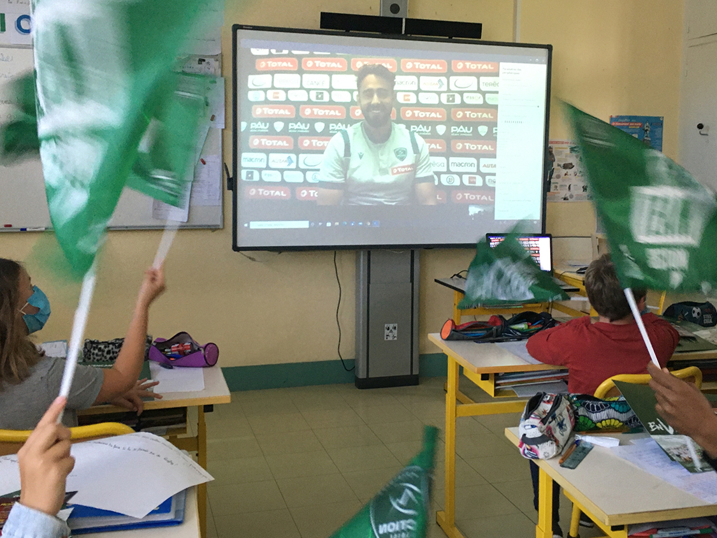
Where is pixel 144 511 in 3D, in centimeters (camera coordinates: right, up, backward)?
(-36, -41, -126)

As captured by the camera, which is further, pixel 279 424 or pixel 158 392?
pixel 279 424

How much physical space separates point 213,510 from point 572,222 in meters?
3.36

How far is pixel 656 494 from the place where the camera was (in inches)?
58.7

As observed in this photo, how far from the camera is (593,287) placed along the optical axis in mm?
2351

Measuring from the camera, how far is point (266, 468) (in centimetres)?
343

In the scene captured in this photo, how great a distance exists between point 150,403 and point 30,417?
16.3 inches

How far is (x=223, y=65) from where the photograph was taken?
4380 millimetres

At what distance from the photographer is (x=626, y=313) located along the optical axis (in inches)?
93.3

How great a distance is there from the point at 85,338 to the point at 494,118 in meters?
2.82

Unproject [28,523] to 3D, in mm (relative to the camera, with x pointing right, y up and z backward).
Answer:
(-380, -293, -857)

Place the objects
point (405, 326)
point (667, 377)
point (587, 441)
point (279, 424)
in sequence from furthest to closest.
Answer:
point (405, 326) > point (279, 424) > point (587, 441) > point (667, 377)

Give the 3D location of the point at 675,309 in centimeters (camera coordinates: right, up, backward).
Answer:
(142, -18, -327)

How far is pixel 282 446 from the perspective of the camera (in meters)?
3.72

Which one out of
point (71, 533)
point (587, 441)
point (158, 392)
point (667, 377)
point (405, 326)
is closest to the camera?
point (667, 377)

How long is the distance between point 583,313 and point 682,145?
1.84 metres

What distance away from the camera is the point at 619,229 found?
89 cm

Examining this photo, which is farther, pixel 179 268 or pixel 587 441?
pixel 179 268

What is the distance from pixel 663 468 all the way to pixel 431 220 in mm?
3199

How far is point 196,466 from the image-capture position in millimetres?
1389

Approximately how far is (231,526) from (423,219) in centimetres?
245

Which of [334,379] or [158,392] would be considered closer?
[158,392]

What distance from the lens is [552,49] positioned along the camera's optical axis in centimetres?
482
